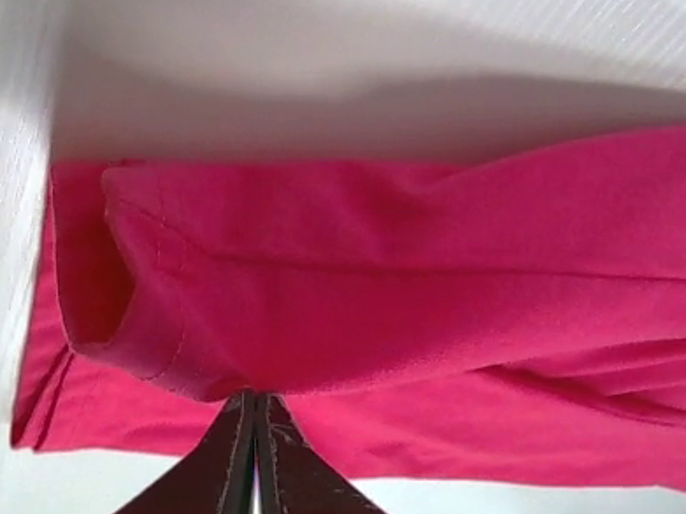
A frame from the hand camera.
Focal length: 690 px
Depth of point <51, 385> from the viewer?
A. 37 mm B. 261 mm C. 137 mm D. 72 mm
B.
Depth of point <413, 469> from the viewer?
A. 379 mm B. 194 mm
A.
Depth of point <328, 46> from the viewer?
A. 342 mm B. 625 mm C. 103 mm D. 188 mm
D.
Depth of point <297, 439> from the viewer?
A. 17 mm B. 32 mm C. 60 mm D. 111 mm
D.
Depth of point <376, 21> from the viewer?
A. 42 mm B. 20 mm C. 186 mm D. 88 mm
C.
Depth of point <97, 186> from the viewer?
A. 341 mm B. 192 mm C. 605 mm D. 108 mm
B.
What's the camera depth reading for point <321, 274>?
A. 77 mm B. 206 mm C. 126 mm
B.
